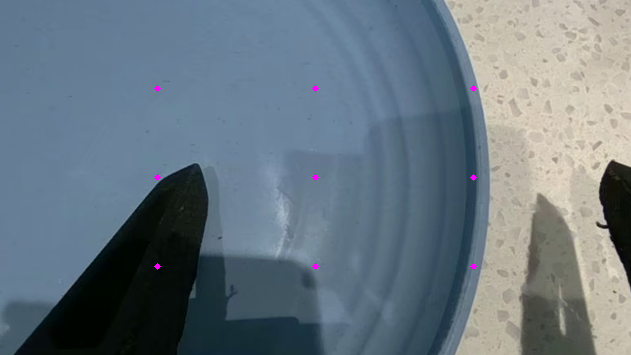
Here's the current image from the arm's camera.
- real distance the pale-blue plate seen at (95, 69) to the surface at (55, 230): 1.9 inches.
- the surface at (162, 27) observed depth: 6.6 inches.
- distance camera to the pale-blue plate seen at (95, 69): 6.4 inches.
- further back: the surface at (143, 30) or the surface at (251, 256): The surface at (143, 30).
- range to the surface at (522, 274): 5.9 inches.
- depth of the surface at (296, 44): 6.5 inches.
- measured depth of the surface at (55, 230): 5.9 inches.
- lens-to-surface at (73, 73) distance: 6.4 inches.
